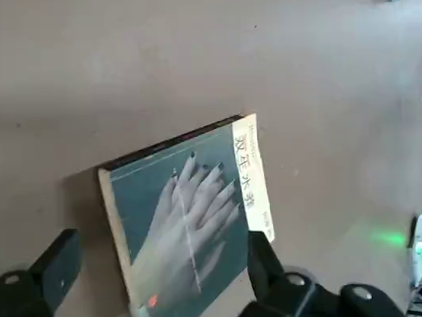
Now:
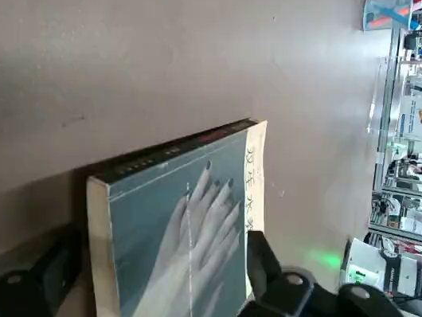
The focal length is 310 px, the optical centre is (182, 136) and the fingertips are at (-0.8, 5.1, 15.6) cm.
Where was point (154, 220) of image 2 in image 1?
[148, 193]
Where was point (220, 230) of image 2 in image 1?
[215, 201]
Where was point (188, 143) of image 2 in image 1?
[174, 140]
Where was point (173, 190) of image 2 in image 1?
[161, 173]
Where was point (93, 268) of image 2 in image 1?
[111, 226]
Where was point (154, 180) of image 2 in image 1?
[144, 167]
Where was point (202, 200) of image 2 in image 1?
[191, 179]
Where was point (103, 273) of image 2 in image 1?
[116, 228]
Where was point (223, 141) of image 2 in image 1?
[205, 135]
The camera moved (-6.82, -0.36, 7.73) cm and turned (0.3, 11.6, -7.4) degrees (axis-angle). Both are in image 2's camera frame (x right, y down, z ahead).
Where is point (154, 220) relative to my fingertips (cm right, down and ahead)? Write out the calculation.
Same point in image 1: (148, 193)
Lens distortion: small
Without the rotation = (148, 193) rotated by (-0.3, -11.6, 7.4) degrees = (75, 188)
Disparity in x = 75 - 154 = -79 px
Pixels from centre = 75 - 182 = -107 px
Depth = (focal length × move right - pixels from centre × move ahead) / disparity = (310 × (-6.82) - (-107) × 7.73) / (-79) = (-2114.2 - (-827.11)) / (-79) = -1287.09 / (-79) = 16.3 cm
Right of the camera = (x - centre x) × depth / focal length = (154 - 182) × 16.3 / 310 = -1.5 cm
Down from the camera = (y - centre y) × depth / focal length = (220 - 136) × 16.3 / 310 = 4.4 cm
Offset = (right, down, depth) - fingertips = (-1.5, 4.4, 16.3) - (-0.8, 5.1, 15.6) = (-0.7, -0.7, 0.7) cm
Between the fingers? maybe
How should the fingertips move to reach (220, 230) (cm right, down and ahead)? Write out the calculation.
Same point in image 1: (215, 201)
Lens distortion: small
Without the rotation = (215, 201) rotated by (-0.3, -11.6, 7.4) degrees = (143, 202)
Disparity in x = 143 - 220 = -77 px
Pixels from centre = 143 - 182 = -39 px
Depth = (focal length × move right - pixels from centre × move ahead) / disparity = (310 × (-6.82) - (-39) × 7.73) / (-77) = (-2114.2 - (-301.47)) / (-77) = -1812.73 / (-77) = 23.5 cm
Right of the camera = (x - centre x) × depth / focal length = (220 - 182) × 23.5 / 310 = 2.9 cm
Down from the camera = (y - centre y) × depth / focal length = (230 - 136) × 23.5 / 310 = 7.1 cm
Offset = (right, down, depth) - fingertips = (2.9, 7.1, 23.5) - (-0.8, 5.1, 15.6) = (3.7, 2.0, 7.9) cm
Between the fingers? no
